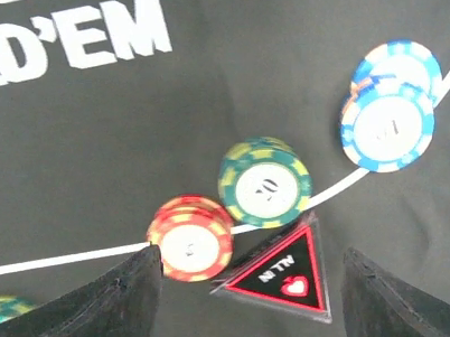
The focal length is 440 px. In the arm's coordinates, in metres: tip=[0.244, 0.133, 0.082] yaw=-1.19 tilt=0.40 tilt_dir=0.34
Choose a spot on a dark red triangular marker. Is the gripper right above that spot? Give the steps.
Dark red triangular marker: at (281, 272)
Where the gripper would land: (248, 189)
Offset right in the picture ≈ 0.018 m
Offset up in the picture ≈ -0.054 m
Picture right, in the arm's axes = (cos(yaw), sin(yaw)) = (cos(-1.19), sin(-1.19)) = (0.372, -0.928)
Picture up, in the arm's axes = (-sin(yaw), cos(yaw)) = (0.928, 0.372)
Move = offset right · picture right + offset up · picture up = 0.018 · (0.372, -0.928) + (-0.054) · (0.928, 0.372) = (-0.043, -0.037) m
Target = tip + move = (0.244, 0.133) + (-0.043, -0.037) = (0.201, 0.096) m
Length of the move = √((-0.043)² + (-0.037)²) = 0.057 m
Lined up (within 0.02 m)? 0.057 ≥ 0.02, so no
